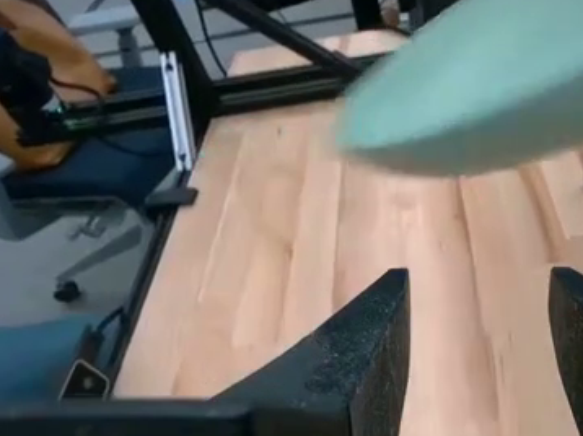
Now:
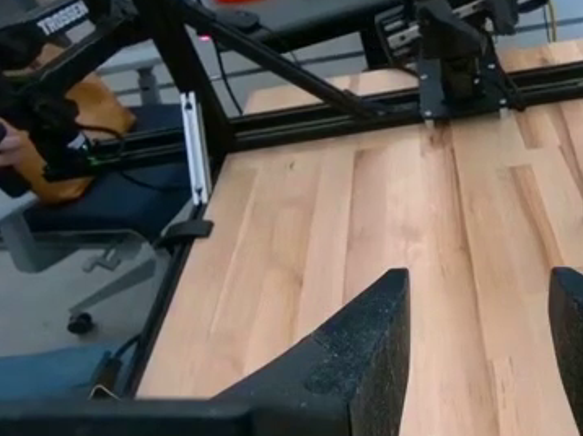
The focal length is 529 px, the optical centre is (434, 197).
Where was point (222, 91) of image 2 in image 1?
[204, 52]
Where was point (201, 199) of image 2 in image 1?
[184, 165]
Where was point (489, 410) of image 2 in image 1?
[487, 384]
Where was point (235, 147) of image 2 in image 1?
[220, 111]
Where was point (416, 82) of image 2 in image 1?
[409, 43]
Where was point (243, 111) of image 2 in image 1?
[227, 73]
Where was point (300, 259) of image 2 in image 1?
[290, 228]
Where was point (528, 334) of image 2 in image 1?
[527, 306]
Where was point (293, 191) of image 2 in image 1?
[282, 157]
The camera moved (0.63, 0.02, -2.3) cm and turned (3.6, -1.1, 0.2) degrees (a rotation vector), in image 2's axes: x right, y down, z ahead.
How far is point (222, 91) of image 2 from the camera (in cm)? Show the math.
Same point in image 1: (204, 52)
Lens distortion: small
Without the rotation = (204, 52) rotated by (-3.6, 1.1, -0.2) degrees = (219, 89)
Shift in x = 219 - 222 = -3 px, too small to triangulate
Depth ≈ 92.2 cm
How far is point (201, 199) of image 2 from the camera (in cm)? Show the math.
Same point in image 1: (184, 165)
Lens distortion: small
Without the rotation = (184, 165) rotated by (-3.6, 1.1, -0.2) degrees = (197, 199)
Shift in x = 197 - 201 = -4 px, too small to triangulate
Depth ≈ 69.6 cm
